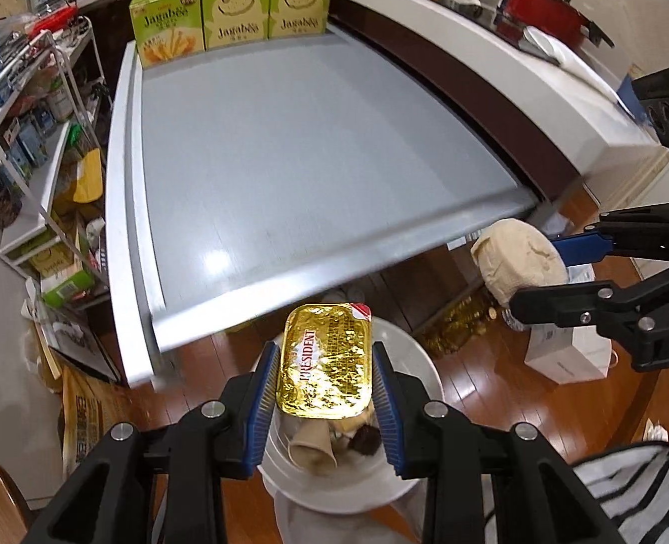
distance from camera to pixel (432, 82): 33 cm
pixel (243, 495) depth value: 67 cm
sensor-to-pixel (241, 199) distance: 22 cm
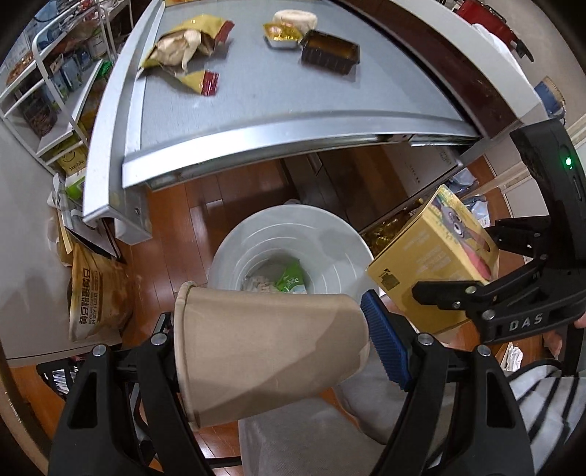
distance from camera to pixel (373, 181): 43 cm
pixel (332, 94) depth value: 15 cm
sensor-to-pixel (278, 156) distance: 15 cm
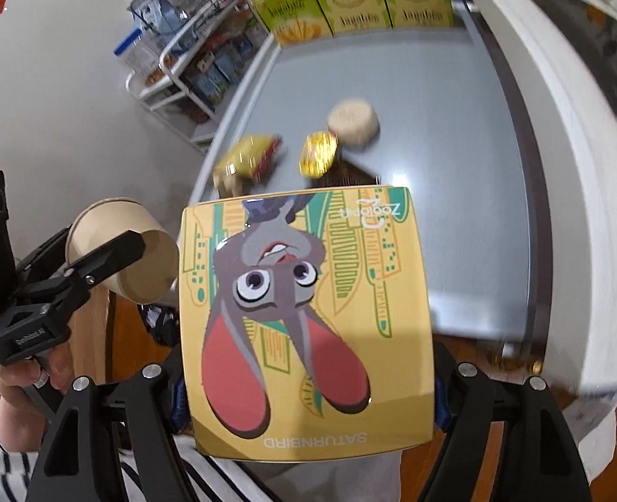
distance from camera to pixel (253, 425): 6 cm
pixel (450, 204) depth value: 21 cm
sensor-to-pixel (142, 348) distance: 123 cm
